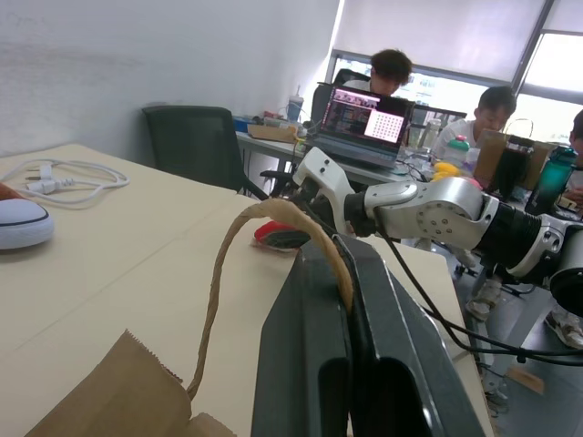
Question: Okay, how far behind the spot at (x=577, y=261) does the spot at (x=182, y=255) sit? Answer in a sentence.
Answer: The spot at (x=182, y=255) is 17.6 cm farther back.

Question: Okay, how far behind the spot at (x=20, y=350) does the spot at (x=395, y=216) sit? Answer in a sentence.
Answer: The spot at (x=395, y=216) is 8.9 cm farther back.

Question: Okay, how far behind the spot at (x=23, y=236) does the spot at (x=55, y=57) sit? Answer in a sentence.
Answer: The spot at (x=55, y=57) is 35.6 cm farther back.

